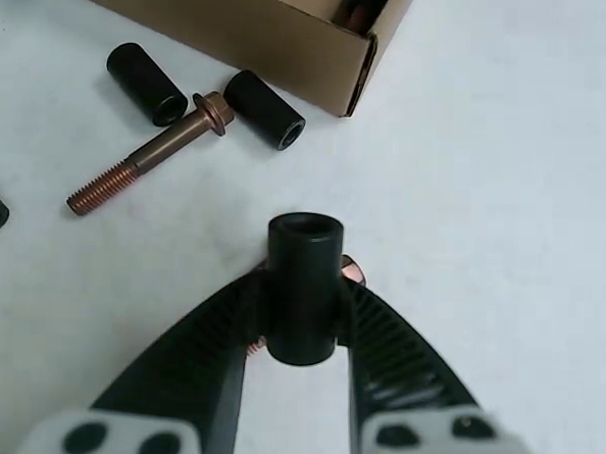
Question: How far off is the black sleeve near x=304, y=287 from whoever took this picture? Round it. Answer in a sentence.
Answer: The distance from the camera to the black sleeve near x=304, y=287 is 0.13 meters.

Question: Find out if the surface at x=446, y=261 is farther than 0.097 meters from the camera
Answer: Yes

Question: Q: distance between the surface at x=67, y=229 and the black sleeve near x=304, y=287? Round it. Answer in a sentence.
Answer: The surface at x=67, y=229 and the black sleeve near x=304, y=287 sit about 0.11 meters from each other.

